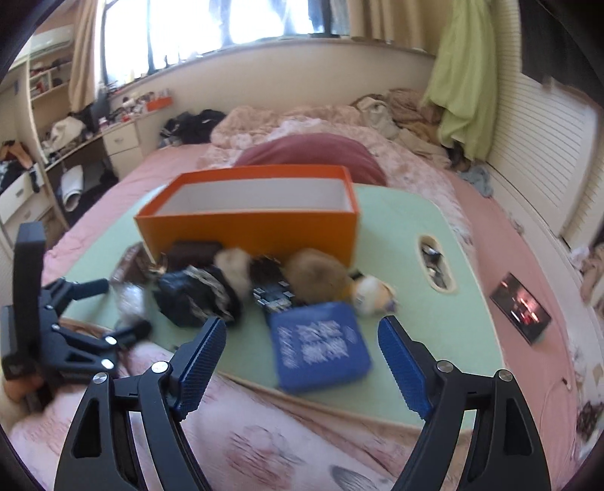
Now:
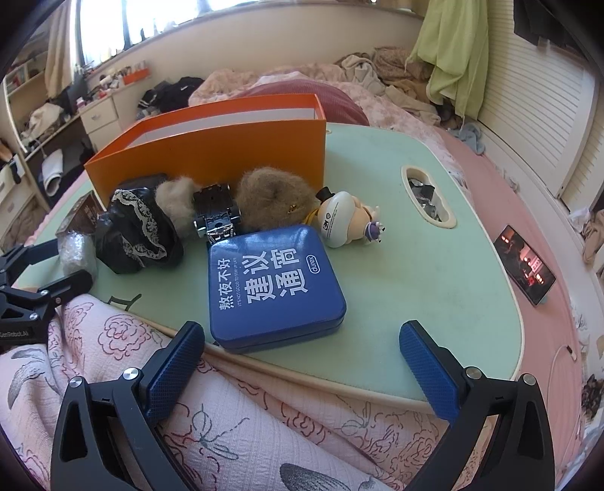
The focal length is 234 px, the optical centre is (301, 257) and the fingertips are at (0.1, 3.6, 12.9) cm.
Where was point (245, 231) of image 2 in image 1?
[296, 303]
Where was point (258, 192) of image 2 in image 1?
[306, 274]
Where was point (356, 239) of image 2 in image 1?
[380, 312]
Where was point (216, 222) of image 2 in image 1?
[272, 295]
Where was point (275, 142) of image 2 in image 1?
[316, 229]
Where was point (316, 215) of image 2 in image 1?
[348, 290]
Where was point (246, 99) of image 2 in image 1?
[281, 167]
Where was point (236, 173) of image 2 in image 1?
[282, 248]
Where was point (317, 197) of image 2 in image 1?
[349, 276]
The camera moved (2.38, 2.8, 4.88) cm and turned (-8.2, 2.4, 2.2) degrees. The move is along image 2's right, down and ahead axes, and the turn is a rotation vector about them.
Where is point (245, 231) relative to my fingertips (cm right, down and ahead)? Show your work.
In image 1: (296, 303)
Lens distortion: small
With the camera's turn undone = (296, 303) rotated by (8.2, -2.4, -2.2) degrees = (287, 269)
Shift in x = 287 - 245 = 42 px
Pixels from centre = 287 - 301 = -14 px
Depth = (focal length × move right - pixels from centre × move ahead) / shift = (234 × 2.38 - (-14) × 4.88) / 42 = (556.92 - (-68.32)) / 42 = 625.24 / 42 = 14.9 cm
Right of the camera = (x - centre x) × depth / focal length = (245 - 301) × 14.9 / 234 = -3.6 cm
Down from the camera = (y - centre y) × depth / focal length = (231 - 257) × 14.9 / 234 = -1.7 cm
Offset = (right, down, depth) - fingertips = (-3.6, -1.7, 14.9) - (0.1, 3.6, 12.9) = (-3.7, -5.3, 2.0) cm
Between the fingers? no
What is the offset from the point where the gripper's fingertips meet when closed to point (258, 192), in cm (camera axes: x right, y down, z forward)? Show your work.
In image 1: (306, 274)
Lens distortion: small
With the camera's turn undone = (306, 274) rotated by (8.2, -2.4, -2.2) degrees = (296, 240)
Shift in y = 240 - 192 = 48 px
Pixels from centre = 240 - 257 = -17 px
Depth = (focal length × move down - pixels from centre × move ahead) / shift = (234 × 2.8 - (-17) × 4.88) / 48 = (655.2 - (-82.96)) / 48 = 738.16 / 48 = 15.4 cm
Right of the camera = (x - centre x) × depth / focal length = (258 - 301) × 15.4 / 234 = -2.8 cm
Down from the camera = (y - centre y) × depth / focal length = (192 - 257) × 15.4 / 234 = -4.3 cm
Offset = (right, down, depth) - fingertips = (-2.8, -4.3, 15.4) - (0.1, 3.6, 12.9) = (-2.9, -7.9, 2.5) cm
Between the fingers? no
